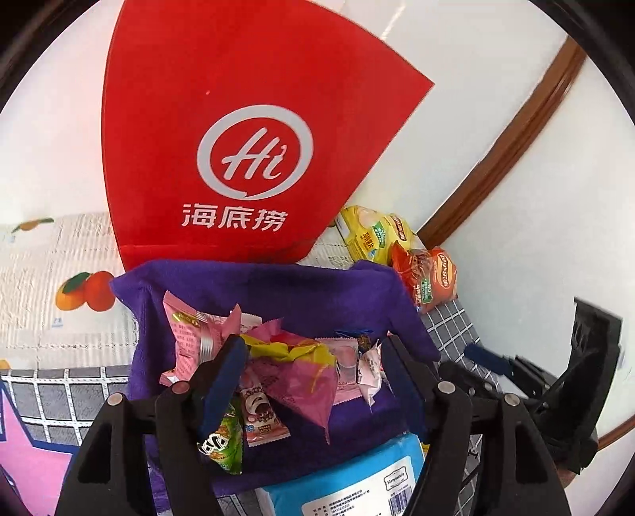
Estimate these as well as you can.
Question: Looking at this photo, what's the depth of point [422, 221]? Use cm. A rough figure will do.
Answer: 63 cm.

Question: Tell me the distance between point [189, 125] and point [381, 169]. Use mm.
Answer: 354 mm.

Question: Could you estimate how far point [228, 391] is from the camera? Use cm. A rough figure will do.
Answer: 8 cm.

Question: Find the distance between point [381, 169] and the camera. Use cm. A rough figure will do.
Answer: 39 cm.

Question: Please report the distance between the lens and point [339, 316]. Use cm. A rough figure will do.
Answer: 30 cm.

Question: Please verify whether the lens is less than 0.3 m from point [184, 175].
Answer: Yep.

